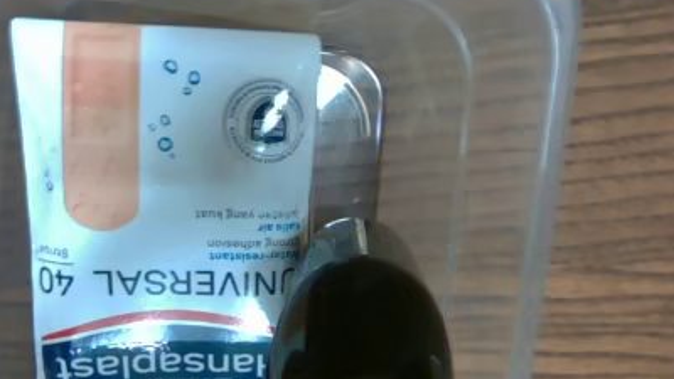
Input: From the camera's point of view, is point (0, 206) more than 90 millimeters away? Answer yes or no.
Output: yes
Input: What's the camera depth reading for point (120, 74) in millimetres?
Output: 145
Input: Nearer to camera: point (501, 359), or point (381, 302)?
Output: point (381, 302)
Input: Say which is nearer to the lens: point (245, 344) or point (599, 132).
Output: point (245, 344)
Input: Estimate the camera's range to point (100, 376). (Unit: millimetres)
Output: 156
